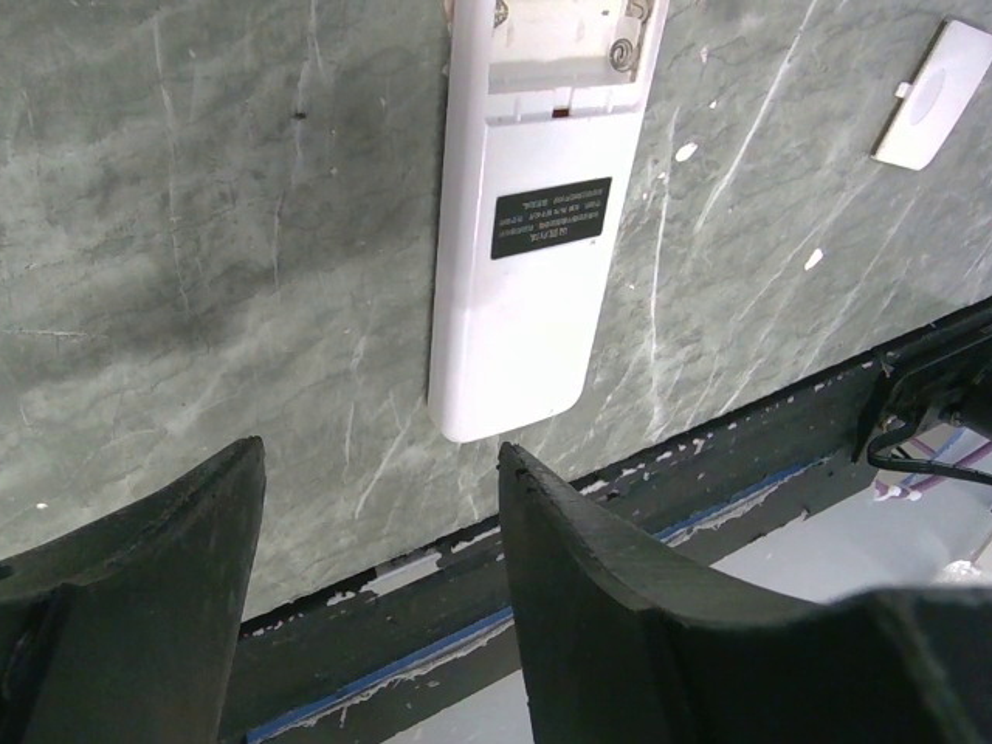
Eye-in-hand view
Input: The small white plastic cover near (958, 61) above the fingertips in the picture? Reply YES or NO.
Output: YES
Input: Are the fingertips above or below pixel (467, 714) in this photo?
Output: above
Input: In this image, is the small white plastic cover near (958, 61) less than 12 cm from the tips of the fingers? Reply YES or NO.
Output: NO
